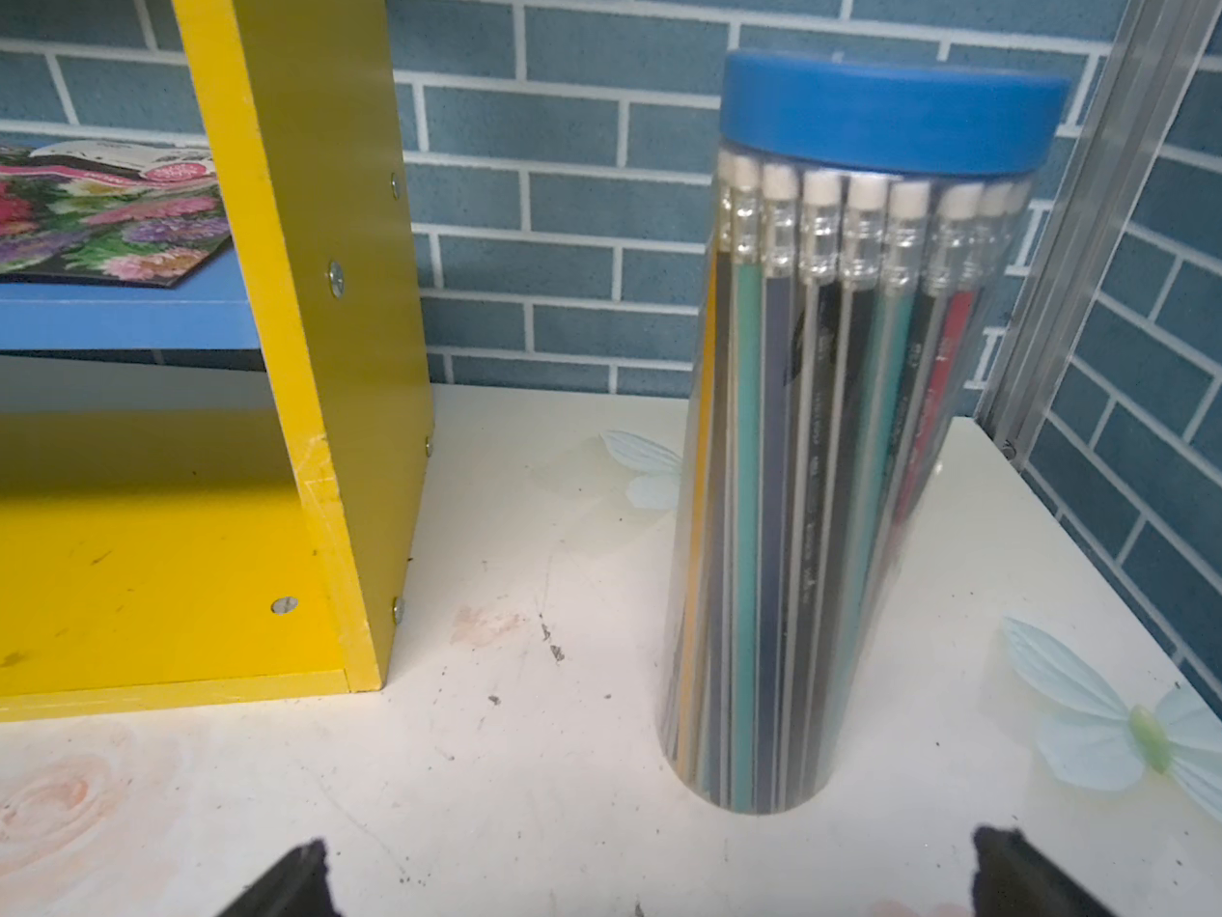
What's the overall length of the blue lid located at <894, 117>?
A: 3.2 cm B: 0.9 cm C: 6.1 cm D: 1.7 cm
C: 6.1 cm
